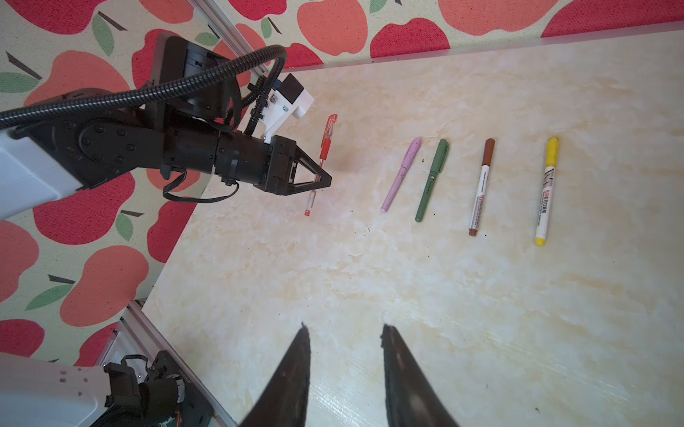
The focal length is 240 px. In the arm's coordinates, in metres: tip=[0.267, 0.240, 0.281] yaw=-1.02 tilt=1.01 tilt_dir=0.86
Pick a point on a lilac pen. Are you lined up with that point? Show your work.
Lilac pen: pixel (414, 146)
Going straight down, the gripper lands at: (433, 334)
Error right in the image ≈ 0.016 m (measured in the arm's xy plane; from this camera angle, the point appears left of the landing spot)
Error up in the image ≈ 0.273 m
Image right, in the arm's axes = (cos(yaw), sin(yaw)) = (cos(-1.02), sin(-1.02)) = (0.523, -0.852)
Image up, in the arm's axes = (-sin(yaw), cos(yaw)) = (0.852, 0.523)
Move = error right * image right + error up * image up = 0.016 * (0.523, -0.852) + 0.273 * (0.852, 0.523) = (0.241, 0.129) m
New position = tip + move = (0.267, 0.240) + (0.241, 0.129) = (0.508, 0.369) m
Length of the move = sqrt(0.241^2 + 0.129^2) = 0.273 m
Lined up (within 0.02 m)? 0.273 >= 0.02, so no
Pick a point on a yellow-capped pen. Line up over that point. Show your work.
Yellow-capped pen: pixel (552, 146)
Going straight down, the gripper lands at: (433, 334)
Error right in the image ≈ 0.190 m
Error up in the image ≈ 0.211 m
Image right, in the arm's axes = (cos(yaw), sin(yaw)) = (cos(-1.02), sin(-1.02)) = (0.523, -0.852)
Image up, in the arm's axes = (-sin(yaw), cos(yaw)) = (0.852, 0.523)
Move = error right * image right + error up * image up = 0.190 * (0.523, -0.852) + 0.211 * (0.852, 0.523) = (0.279, -0.052) m
New position = tip + move = (0.267, 0.240) + (0.279, -0.052) = (0.546, 0.188) m
Length of the move = sqrt(0.279^2 + (-0.052)^2) = 0.284 m
Already lined up (within 0.02 m)? 0.284 >= 0.02, so no
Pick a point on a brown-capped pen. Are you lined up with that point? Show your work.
Brown-capped pen: pixel (490, 141)
Going straight down, the gripper lands at: (433, 334)
Error right in the image ≈ 0.125 m
Error up in the image ≈ 0.241 m
Image right, in the arm's axes = (cos(yaw), sin(yaw)) = (cos(-1.02), sin(-1.02)) = (0.523, -0.852)
Image up, in the arm's axes = (-sin(yaw), cos(yaw)) = (0.852, 0.523)
Move = error right * image right + error up * image up = 0.125 * (0.523, -0.852) + 0.241 * (0.852, 0.523) = (0.271, 0.020) m
New position = tip + move = (0.267, 0.240) + (0.271, 0.020) = (0.538, 0.260) m
Length of the move = sqrt(0.271^2 + 0.020^2) = 0.272 m
Lined up (within 0.02 m)? 0.272 >= 0.02, so no
